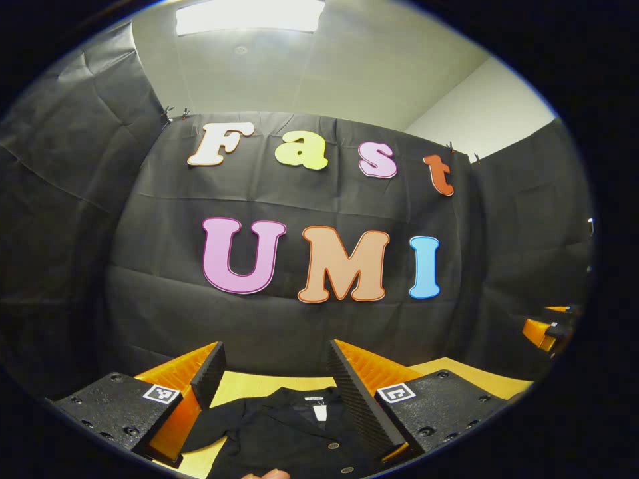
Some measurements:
Query: Measure the straight-line distance from pixel x=231, y=274 to the wooden table at x=252, y=384.
Result: approximately 43.5 cm
Query: Which sits in front relative to the camera, pixel x=231, y=274 or the wooden table at x=252, y=384?
Result: the wooden table at x=252, y=384
Query: Give an estimate of the distance between pixel x=120, y=133 and pixel x=125, y=325.
Result: approximately 89.0 cm
Query: How much distance separates the camera from pixel x=352, y=171?
Result: approximately 84.9 cm
Query: Is the separation between pixel x=245, y=227 and the camera under 100 cm?
Result: yes
Query: Is the camera more than 20 cm away from pixel x=120, y=133?
Result: yes
Query: How far back from the lens is pixel x=146, y=294?
Result: approximately 55.4 cm
